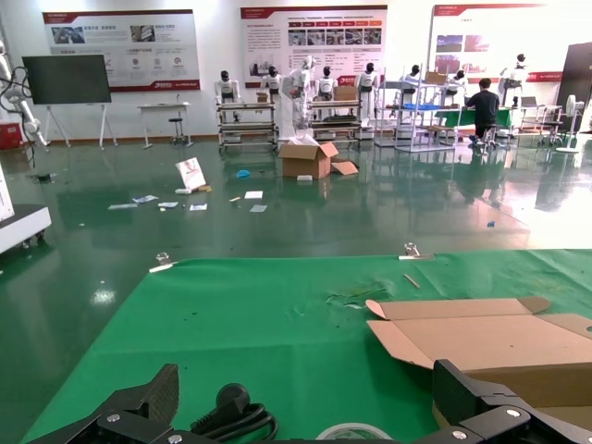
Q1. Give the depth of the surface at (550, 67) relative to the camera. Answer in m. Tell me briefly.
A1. Close to 5.70 m.

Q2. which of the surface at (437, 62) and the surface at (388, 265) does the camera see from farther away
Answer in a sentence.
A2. The more distant is the surface at (437, 62).

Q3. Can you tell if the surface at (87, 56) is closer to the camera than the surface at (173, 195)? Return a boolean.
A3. false

